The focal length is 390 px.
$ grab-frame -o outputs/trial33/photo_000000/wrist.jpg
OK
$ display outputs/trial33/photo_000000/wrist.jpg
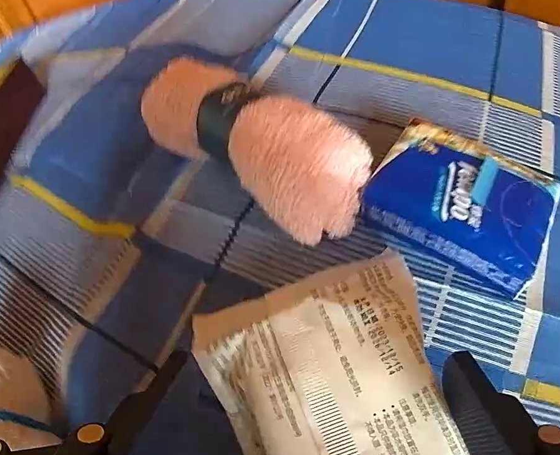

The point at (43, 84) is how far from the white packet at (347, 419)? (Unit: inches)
16.8 in.
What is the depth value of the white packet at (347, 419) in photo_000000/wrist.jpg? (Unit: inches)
4.1 in.
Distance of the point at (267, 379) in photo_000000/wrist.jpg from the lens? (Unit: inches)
4.6 in.
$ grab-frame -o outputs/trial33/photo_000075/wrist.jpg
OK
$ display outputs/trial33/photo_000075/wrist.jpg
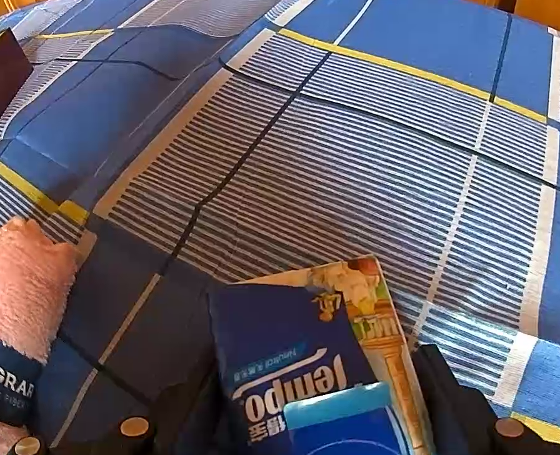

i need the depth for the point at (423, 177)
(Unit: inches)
6.1 in.
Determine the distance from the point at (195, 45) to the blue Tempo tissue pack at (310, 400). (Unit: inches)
9.4 in.
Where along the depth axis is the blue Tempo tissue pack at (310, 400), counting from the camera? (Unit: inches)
3.5 in.
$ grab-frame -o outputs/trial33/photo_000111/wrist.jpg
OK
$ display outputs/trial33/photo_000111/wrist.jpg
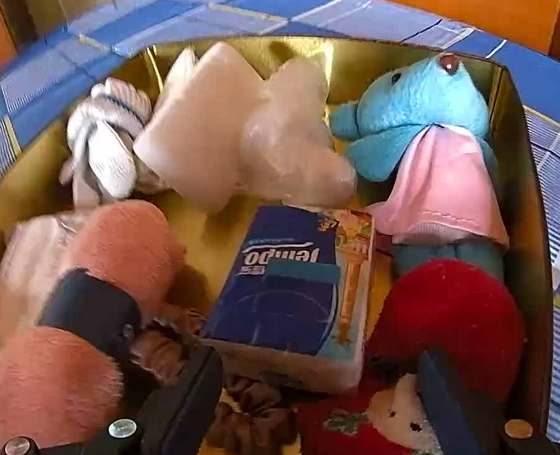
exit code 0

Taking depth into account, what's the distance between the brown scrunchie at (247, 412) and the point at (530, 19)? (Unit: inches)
18.0 in.
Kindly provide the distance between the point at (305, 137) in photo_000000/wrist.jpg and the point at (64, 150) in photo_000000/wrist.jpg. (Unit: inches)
7.7 in.
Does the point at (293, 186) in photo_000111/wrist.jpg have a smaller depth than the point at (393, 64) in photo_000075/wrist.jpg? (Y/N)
Y.
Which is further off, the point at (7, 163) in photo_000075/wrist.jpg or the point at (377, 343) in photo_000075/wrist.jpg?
The point at (7, 163) in photo_000075/wrist.jpg.
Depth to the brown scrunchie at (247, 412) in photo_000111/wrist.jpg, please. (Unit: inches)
5.1 in.
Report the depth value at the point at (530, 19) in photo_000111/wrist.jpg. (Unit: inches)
12.4 in.
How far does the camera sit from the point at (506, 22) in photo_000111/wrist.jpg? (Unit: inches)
13.4 in.
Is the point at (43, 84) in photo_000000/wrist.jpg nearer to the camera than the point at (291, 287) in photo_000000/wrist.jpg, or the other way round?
The point at (291, 287) in photo_000000/wrist.jpg.
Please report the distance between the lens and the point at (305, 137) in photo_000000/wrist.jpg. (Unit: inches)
5.5 in.
